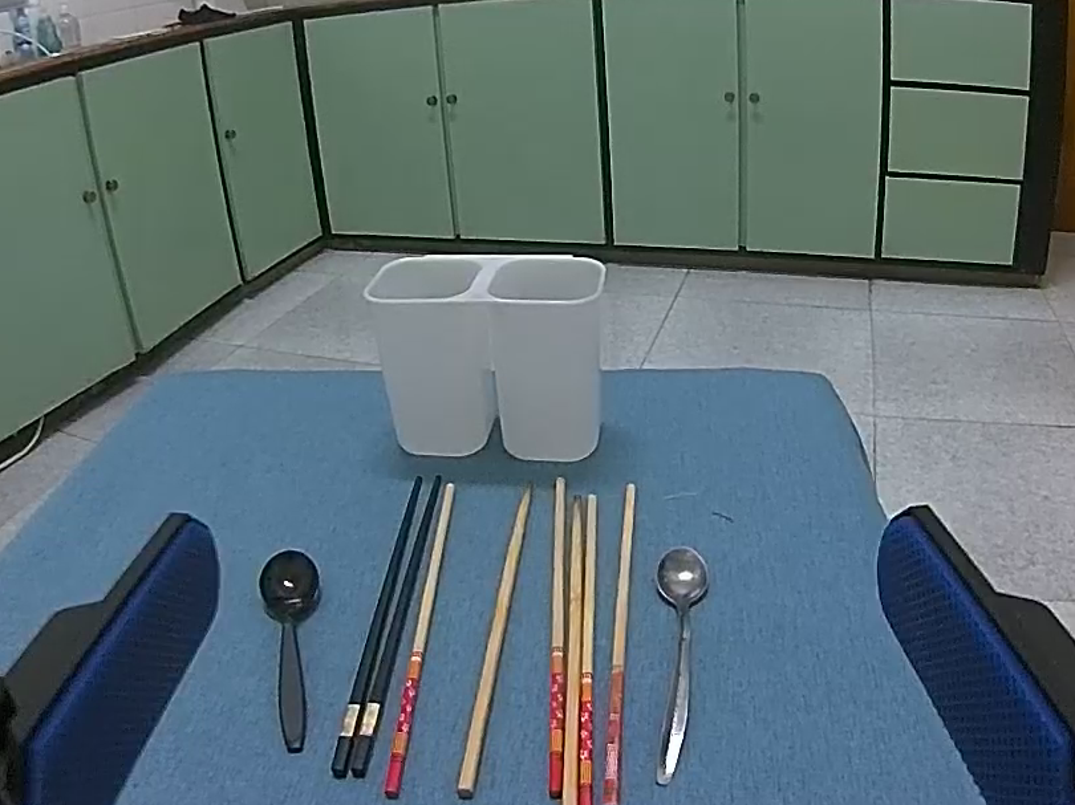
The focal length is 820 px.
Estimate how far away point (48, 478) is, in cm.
137.0
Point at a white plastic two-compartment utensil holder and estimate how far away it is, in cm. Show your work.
Location: (479, 340)
Opposite edges: (379, 352), (599, 360)
Apparent span = √((599 − 379)² + (360 − 352)²) = 220 px
Physical span ≈ 14.0 cm
Depth = focal length × physical span / apparent span = 820 × 14.0 / 220 = 52.2 cm
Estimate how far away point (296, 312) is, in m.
2.085
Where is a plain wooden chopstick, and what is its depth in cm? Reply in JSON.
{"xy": [494, 645], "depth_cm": 37.6}
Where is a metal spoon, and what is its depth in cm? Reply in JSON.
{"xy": [685, 580], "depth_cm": 41.3}
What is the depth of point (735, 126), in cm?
198.1
